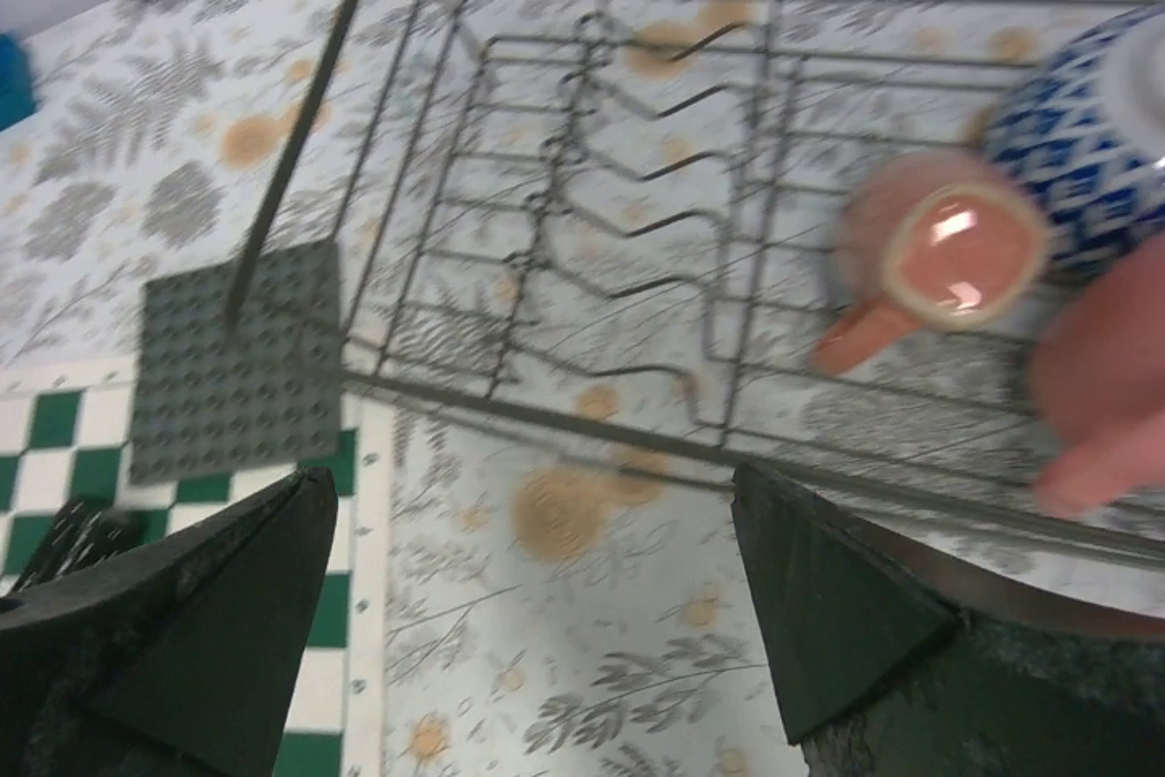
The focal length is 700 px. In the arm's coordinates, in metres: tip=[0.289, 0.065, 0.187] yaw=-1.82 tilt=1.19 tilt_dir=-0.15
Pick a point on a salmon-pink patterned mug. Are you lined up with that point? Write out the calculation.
Salmon-pink patterned mug: pixel (940, 250)
Spot straight below the gripper: (639, 554)
Error right in the picture ≈ 0.115 m
Error up in the picture ≈ 0.084 m
Picture right, in the arm's axes = (cos(yaw), sin(yaw)) = (cos(-1.82), sin(-1.82)) = (-0.247, -0.969)
Picture up, in the arm's axes = (-sin(yaw), cos(yaw)) = (0.969, -0.247)
Move = error right * picture right + error up * picture up = 0.115 * (-0.247, -0.969) + 0.084 * (0.969, -0.247) = (0.053, -0.132) m
Target = tip + move = (0.289, 0.065) + (0.053, -0.132) = (0.342, -0.067) m
Length of the move = sqrt(0.053^2 + (-0.132)^2) = 0.142 m
Lined up (within 0.02 m)? 0.142 >= 0.02, so no
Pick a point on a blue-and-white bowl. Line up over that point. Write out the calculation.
Blue-and-white bowl: pixel (1102, 128)
Spot straight below the gripper: (639, 554)
Error right in the picture ≈ 0.188 m
Error up in the picture ≈ 0.144 m
Picture right, in the arm's axes = (cos(yaw), sin(yaw)) = (cos(-1.82), sin(-1.82)) = (-0.247, -0.969)
Picture up, in the arm's axes = (-sin(yaw), cos(yaw)) = (0.969, -0.247)
Move = error right * picture right + error up * picture up = 0.188 * (-0.247, -0.969) + 0.144 * (0.969, -0.247) = (0.093, -0.218) m
Target = tip + move = (0.289, 0.065) + (0.093, -0.218) = (0.382, -0.153) m
Length of the move = sqrt(0.093^2 + (-0.218)^2) = 0.237 m
Already lined up (within 0.02 m)? 0.237 >= 0.02, so no
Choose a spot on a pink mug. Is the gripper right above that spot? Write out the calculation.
Pink mug: pixel (1122, 368)
Spot straight below the gripper: (639, 554)
Error right in the picture ≈ 0.168 m
Error up in the picture ≈ 0.047 m
Picture right, in the arm's axes = (cos(yaw), sin(yaw)) = (cos(-1.82), sin(-1.82)) = (-0.247, -0.969)
Picture up, in the arm's axes = (-sin(yaw), cos(yaw)) = (0.969, -0.247)
Move = error right * picture right + error up * picture up = 0.168 * (-0.247, -0.969) + 0.047 * (0.969, -0.247) = (0.004, -0.174) m
Target = tip + move = (0.289, 0.065) + (0.004, -0.174) = (0.293, -0.109) m
Length of the move = sqrt(0.004^2 + (-0.174)^2) = 0.174 m
Lined up (within 0.02 m)? 0.174 >= 0.02, so no
